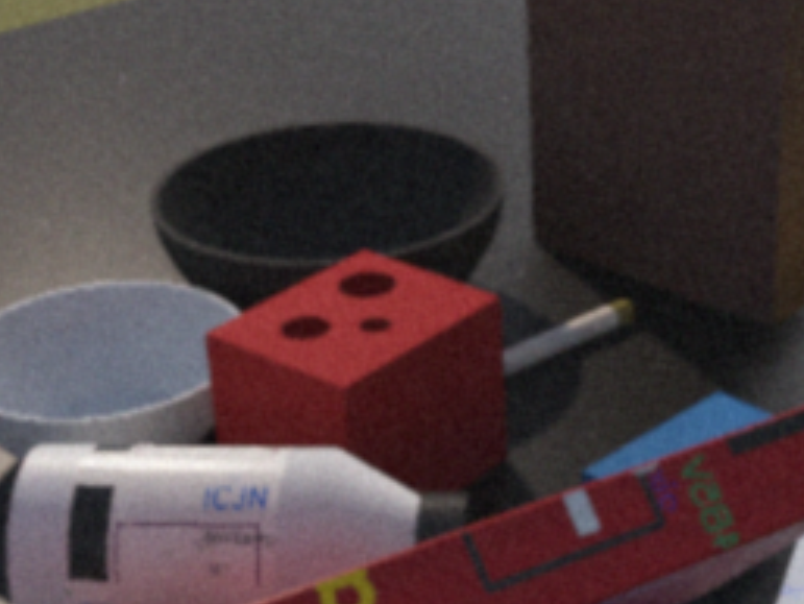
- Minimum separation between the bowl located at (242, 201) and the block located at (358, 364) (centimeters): 1.2
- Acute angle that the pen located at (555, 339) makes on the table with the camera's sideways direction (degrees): 37
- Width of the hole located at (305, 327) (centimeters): 1.6
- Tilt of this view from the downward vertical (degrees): 63
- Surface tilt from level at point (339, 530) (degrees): 52
